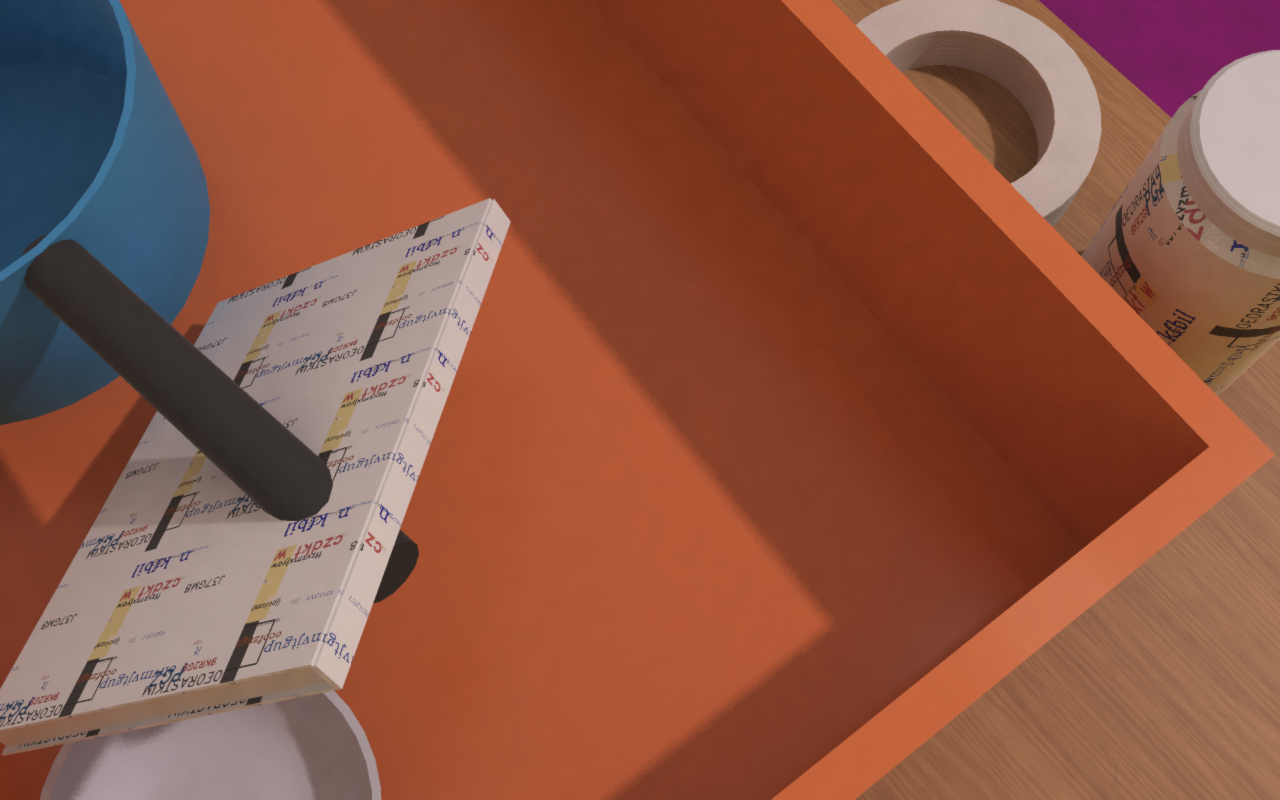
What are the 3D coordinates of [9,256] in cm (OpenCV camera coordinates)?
(-25.0, -5.7, 54.0)

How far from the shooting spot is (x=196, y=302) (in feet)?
1.76

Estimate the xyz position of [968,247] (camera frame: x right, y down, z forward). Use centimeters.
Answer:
(10.6, -4.9, 44.1)

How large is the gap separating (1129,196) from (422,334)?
240mm

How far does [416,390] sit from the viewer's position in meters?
0.40

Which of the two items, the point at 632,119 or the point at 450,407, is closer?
the point at 450,407

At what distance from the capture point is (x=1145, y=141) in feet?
1.86

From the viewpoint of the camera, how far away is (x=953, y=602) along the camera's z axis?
1.622 ft

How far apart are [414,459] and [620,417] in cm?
14.3

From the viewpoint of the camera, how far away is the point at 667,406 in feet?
1.71

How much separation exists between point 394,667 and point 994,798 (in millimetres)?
215

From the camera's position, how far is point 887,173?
457 mm

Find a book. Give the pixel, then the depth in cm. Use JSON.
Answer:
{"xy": [227, 569], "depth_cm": 38.4}

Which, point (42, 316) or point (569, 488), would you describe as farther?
point (569, 488)

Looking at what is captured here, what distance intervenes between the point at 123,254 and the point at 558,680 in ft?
0.70

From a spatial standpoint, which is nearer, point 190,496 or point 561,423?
point 190,496

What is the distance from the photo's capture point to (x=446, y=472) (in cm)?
51.2

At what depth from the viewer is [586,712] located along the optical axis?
480 millimetres
